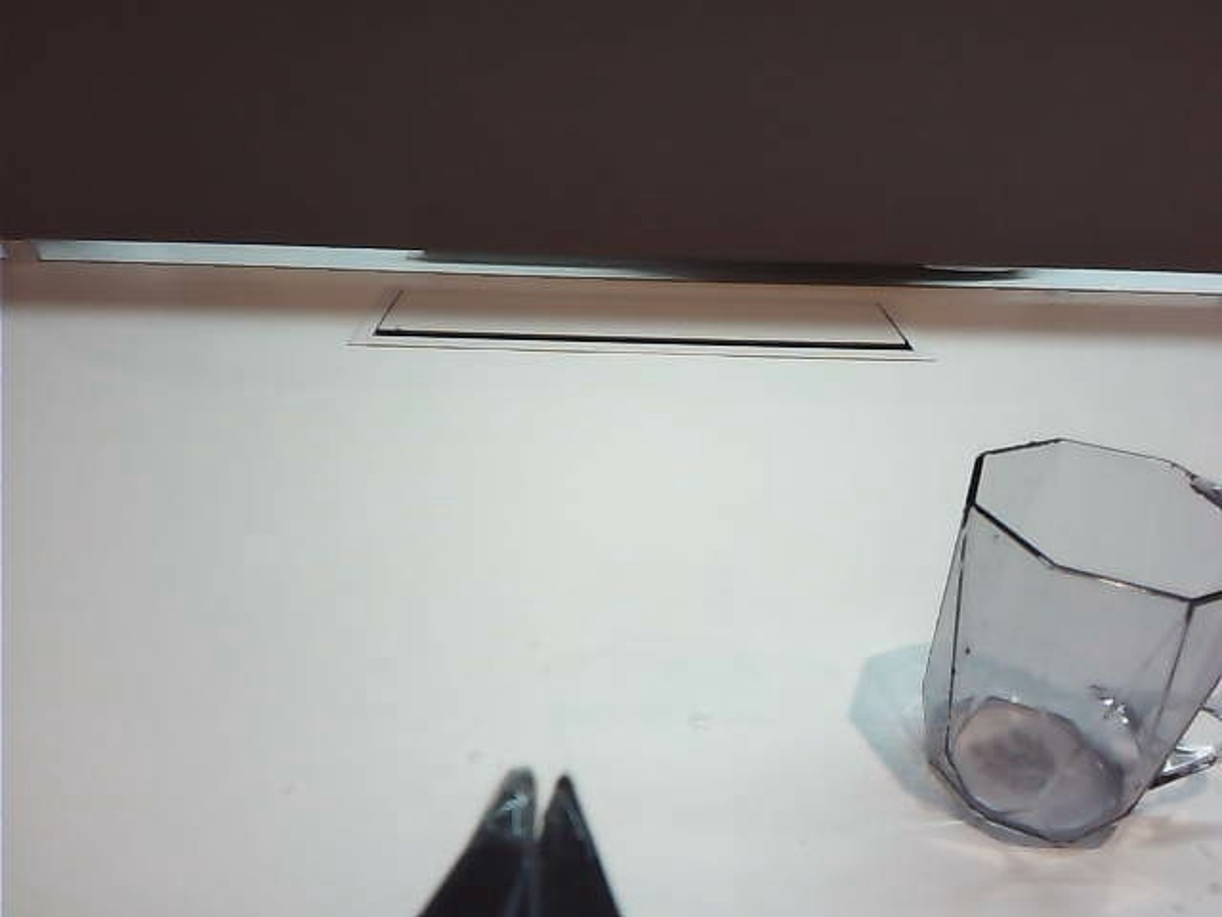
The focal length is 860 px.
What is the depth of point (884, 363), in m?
0.58
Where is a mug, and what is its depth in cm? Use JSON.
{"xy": [1079, 640], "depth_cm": 22.0}
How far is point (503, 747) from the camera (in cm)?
29.1
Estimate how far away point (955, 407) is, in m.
0.53
